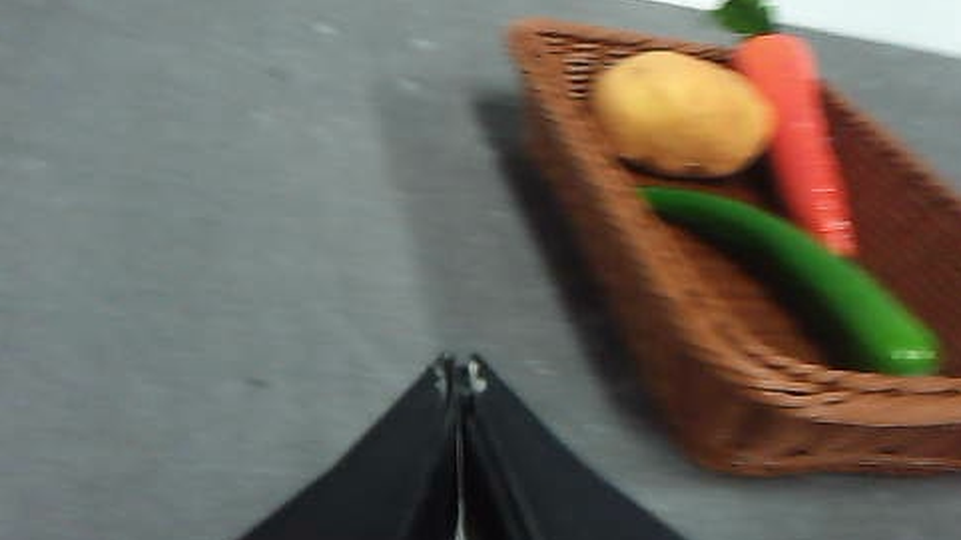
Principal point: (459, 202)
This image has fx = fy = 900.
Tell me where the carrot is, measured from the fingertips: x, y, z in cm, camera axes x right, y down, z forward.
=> (16.9, -10.3, 35.5)
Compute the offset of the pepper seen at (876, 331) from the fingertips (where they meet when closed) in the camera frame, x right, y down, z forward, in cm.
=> (15.6, 2.1, 20.7)
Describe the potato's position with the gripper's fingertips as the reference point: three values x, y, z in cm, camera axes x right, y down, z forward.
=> (10.9, -6.9, 31.4)
